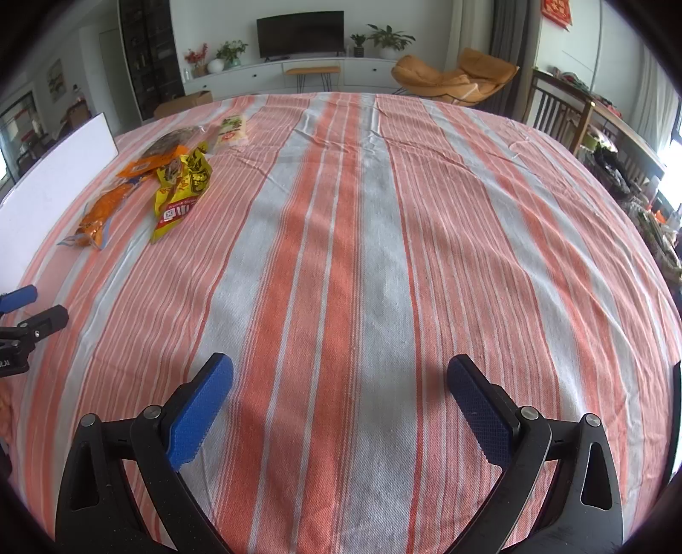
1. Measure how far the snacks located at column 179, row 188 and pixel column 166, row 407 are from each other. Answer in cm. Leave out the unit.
18.5
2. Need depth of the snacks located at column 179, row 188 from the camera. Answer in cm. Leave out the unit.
18.3
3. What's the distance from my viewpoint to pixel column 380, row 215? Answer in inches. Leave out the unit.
7.0
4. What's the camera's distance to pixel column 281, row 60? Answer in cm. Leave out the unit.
185.2
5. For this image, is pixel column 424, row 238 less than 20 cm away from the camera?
Yes
